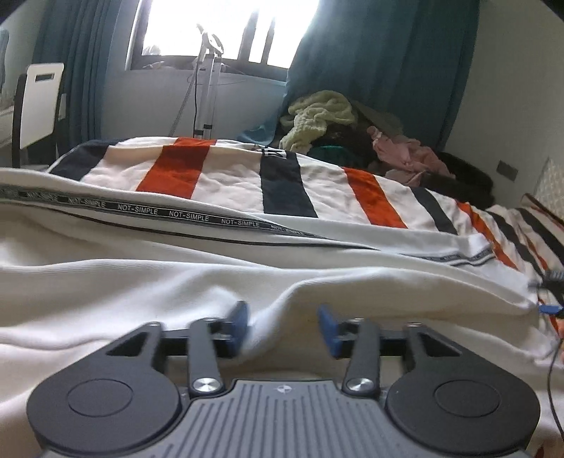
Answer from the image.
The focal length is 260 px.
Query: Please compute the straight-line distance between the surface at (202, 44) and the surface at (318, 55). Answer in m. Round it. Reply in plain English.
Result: They're about 0.71 m apart.
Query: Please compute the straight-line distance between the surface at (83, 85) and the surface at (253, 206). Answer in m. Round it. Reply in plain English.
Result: They're about 1.62 m apart.
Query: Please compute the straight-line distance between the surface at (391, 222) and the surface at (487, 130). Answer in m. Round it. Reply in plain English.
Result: They're about 1.79 m apart.
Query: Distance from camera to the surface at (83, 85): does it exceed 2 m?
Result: no
